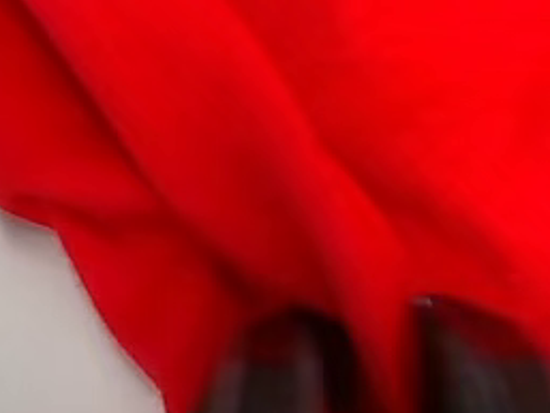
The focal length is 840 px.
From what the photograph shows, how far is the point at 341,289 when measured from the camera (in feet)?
0.275

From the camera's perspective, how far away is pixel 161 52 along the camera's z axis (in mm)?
100

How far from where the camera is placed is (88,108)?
0.104 metres

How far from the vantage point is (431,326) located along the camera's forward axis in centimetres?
7.7

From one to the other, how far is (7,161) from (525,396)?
2.62 inches

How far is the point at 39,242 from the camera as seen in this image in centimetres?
10.5

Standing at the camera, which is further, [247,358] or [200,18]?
[200,18]

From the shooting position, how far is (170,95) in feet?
0.324

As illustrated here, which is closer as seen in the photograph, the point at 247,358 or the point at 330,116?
the point at 247,358

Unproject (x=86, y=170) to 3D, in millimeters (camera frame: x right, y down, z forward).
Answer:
(-22, -4, 101)

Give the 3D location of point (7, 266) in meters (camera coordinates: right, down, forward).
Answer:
(-0.033, 0.008, 0.106)

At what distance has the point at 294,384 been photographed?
70mm

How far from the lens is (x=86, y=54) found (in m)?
0.101

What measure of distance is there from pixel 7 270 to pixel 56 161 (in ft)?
0.052

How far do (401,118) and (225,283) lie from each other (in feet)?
0.095

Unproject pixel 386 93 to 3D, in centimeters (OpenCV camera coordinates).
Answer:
(1.4, -1.4, 10.2)

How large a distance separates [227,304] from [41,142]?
0.030 m

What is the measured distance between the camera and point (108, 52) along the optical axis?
101mm

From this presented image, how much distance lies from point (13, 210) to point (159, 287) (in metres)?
0.020

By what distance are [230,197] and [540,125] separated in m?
0.040
